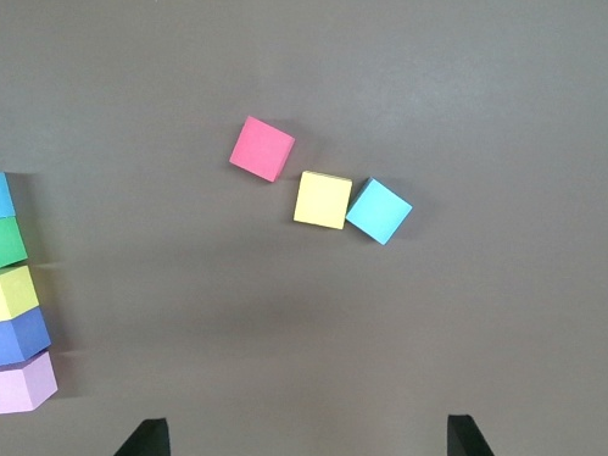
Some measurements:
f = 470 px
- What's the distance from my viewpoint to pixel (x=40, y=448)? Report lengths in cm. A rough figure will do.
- about 74 cm
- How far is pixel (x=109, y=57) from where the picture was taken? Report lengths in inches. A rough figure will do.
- about 25 in
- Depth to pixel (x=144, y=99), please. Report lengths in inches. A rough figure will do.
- about 25 in
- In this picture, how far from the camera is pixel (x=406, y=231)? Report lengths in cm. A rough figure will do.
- about 63 cm
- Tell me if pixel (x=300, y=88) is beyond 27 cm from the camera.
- yes
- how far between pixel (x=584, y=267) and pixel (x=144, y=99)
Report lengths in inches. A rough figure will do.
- about 25 in
